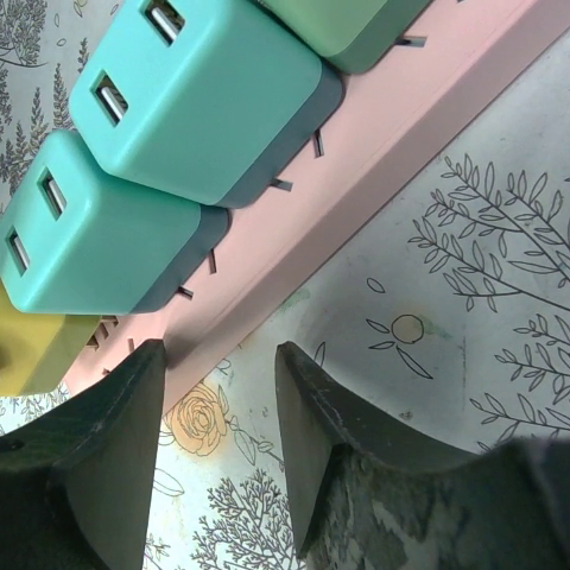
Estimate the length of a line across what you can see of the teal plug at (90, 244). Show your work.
True size ≈ 4.7 cm
Edge pixels: (10, 202), (177, 289)
Size in the image = √((177 - 10)² + (289 - 202)²) = 188 px
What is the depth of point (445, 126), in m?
0.119
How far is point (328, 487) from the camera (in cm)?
7.6
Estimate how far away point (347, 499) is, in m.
0.066
